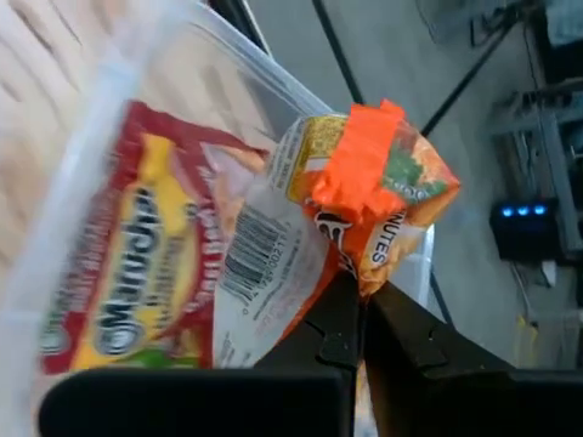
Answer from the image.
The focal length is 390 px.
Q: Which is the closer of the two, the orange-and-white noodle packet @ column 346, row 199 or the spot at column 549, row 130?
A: The orange-and-white noodle packet @ column 346, row 199 is nearer.
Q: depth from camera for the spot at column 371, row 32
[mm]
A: It's about 2167 millimeters away.
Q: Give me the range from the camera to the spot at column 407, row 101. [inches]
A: I'd estimate 94.5 inches.
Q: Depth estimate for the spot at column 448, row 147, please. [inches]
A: Roughly 108.0 inches.
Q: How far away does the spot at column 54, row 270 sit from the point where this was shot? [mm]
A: Estimated at 132 millimeters.
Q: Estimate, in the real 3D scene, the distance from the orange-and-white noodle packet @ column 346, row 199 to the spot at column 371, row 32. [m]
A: Approximately 2.356 meters.
